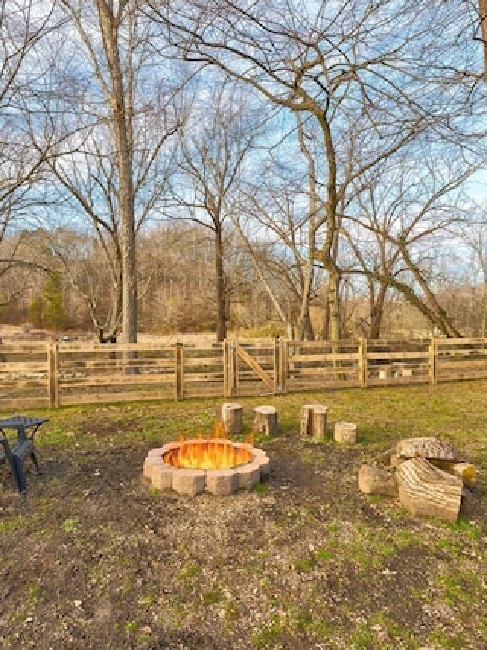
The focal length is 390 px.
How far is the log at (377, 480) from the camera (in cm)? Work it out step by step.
Endpoints: (357, 480), (396, 480)
Actual span ~ 34.9 cm
Apparent span = 396 - 357 = 39 px
Depth = focal length * actual span / apparent span = 390 * 34.9 / 39 = 349.0 cm
